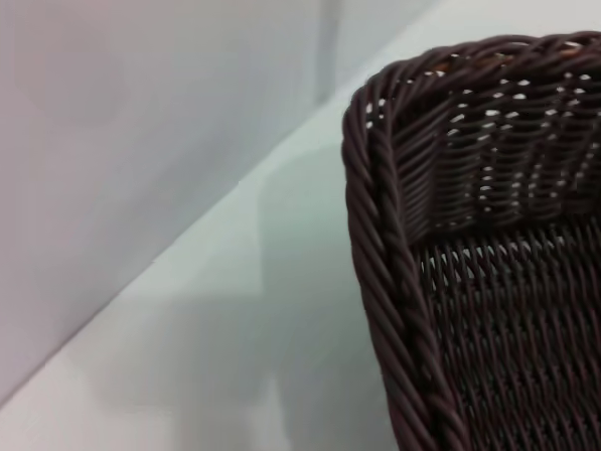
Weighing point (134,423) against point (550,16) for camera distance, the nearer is point (134,423).
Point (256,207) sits 36 cm from the camera.
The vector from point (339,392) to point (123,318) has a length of 13 cm.
